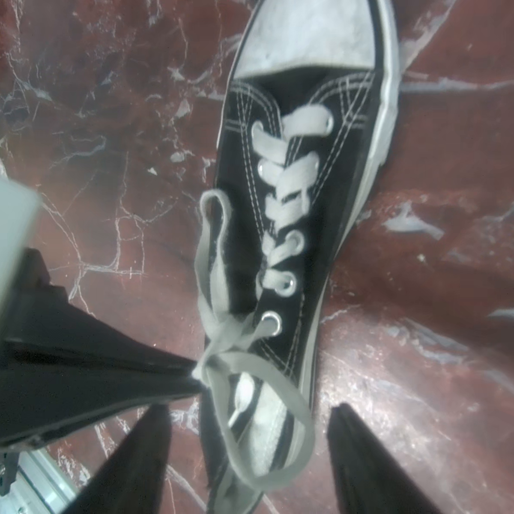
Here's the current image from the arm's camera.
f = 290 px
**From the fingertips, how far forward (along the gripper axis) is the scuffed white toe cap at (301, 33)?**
88 millimeters

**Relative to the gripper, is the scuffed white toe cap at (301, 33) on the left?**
no

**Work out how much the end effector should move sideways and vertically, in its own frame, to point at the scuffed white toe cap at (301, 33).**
22 millimeters to the right; 111 millimeters up

